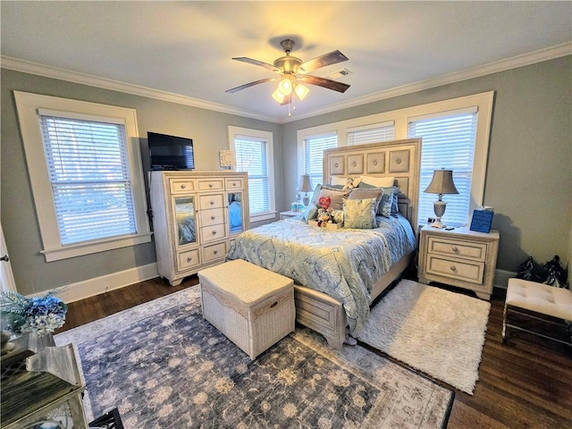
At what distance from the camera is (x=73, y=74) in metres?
2.56

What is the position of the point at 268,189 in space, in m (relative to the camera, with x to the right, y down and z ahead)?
(-0.36, -0.51, 4.87)

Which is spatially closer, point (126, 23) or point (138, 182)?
point (126, 23)

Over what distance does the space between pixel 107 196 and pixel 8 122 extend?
105cm

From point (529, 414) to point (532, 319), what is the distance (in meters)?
1.27

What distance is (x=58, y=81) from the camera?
2525 mm

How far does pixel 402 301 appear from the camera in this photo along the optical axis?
2.53m

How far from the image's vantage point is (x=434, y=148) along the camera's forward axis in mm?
3189

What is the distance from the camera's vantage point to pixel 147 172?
10.6 ft

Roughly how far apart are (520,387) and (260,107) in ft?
14.3

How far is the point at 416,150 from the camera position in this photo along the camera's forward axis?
309 cm

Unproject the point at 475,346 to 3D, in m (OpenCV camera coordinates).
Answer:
(1.50, 1.05, 1.87)

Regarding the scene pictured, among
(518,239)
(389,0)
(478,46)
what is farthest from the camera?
(518,239)

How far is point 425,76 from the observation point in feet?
9.50

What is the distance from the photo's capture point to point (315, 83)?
2189 mm

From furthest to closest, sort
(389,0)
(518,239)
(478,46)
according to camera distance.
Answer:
(518,239) > (478,46) > (389,0)

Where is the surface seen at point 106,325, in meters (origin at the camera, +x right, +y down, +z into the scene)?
(-1.73, 1.08, 2.28)

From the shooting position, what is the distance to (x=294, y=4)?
163cm

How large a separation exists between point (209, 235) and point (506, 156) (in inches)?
149

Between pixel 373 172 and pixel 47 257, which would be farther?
pixel 373 172

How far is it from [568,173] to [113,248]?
5154 mm

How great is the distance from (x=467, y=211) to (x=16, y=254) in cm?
514
